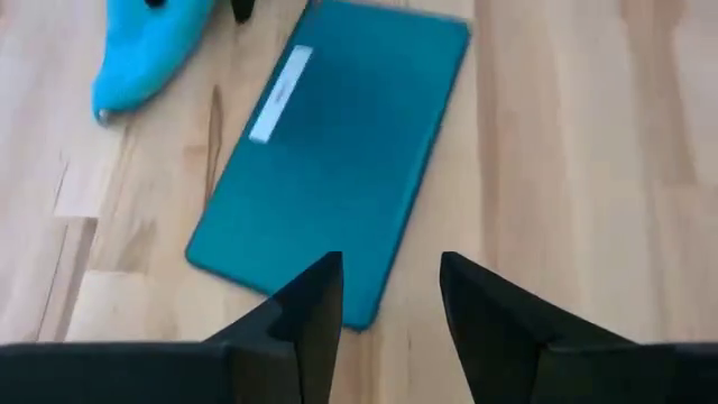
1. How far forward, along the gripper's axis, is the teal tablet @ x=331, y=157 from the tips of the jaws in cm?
10.7 cm
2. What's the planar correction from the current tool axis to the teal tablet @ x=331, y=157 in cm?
left: 2.8 cm, then up: 1.1 cm
